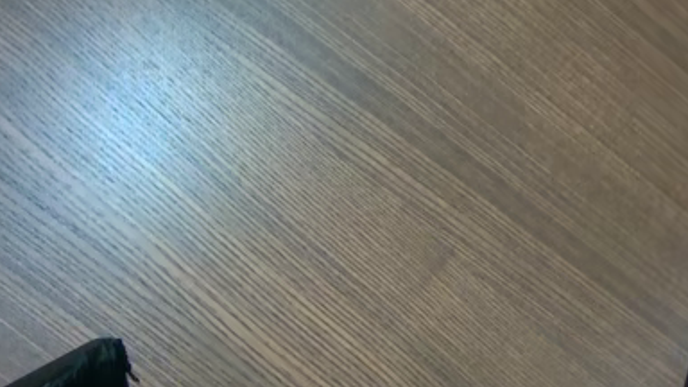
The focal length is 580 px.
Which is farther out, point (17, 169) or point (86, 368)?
point (17, 169)

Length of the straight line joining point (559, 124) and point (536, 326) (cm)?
10.8 cm

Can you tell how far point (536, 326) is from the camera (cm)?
28.7 cm

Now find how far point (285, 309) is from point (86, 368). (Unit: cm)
18.8 cm

